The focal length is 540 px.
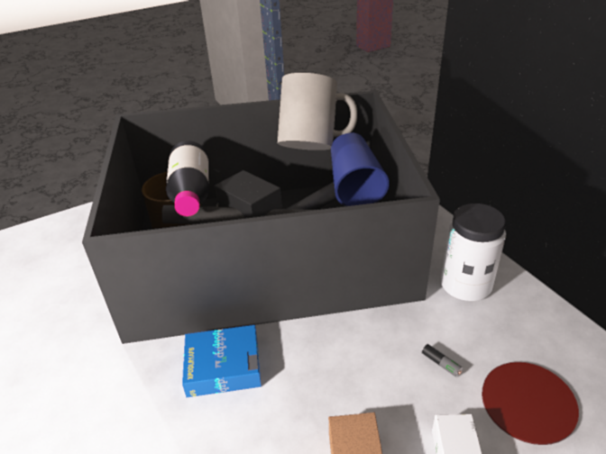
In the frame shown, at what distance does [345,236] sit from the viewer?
25.16 inches

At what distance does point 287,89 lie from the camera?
0.79 metres

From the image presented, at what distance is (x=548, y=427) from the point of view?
573 millimetres

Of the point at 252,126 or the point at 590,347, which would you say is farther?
the point at 252,126

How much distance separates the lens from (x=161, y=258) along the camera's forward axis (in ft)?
2.04

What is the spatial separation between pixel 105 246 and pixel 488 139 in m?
0.84

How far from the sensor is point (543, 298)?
723mm

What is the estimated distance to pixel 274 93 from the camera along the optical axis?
7.176ft

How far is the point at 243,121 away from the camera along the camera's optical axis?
0.85 meters

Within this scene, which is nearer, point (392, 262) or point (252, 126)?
point (392, 262)

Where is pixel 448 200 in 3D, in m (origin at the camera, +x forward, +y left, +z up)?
(1.335, -0.363, 0.066)

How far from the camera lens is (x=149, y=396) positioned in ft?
2.08

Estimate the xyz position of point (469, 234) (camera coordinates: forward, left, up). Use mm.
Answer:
(657, -204, -9)

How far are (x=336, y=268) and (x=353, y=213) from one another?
85 millimetres

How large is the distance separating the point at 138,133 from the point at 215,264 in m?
0.31

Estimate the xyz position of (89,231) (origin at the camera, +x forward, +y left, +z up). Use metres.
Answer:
(0.605, 0.233, -0.005)

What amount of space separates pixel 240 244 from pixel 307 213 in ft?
0.28

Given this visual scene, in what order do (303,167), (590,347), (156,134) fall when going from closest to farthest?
(590,347), (156,134), (303,167)

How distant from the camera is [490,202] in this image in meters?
1.20

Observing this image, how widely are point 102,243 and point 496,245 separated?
18.14 inches

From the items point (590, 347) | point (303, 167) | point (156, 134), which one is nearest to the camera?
point (590, 347)

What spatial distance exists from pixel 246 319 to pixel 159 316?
10.8 centimetres
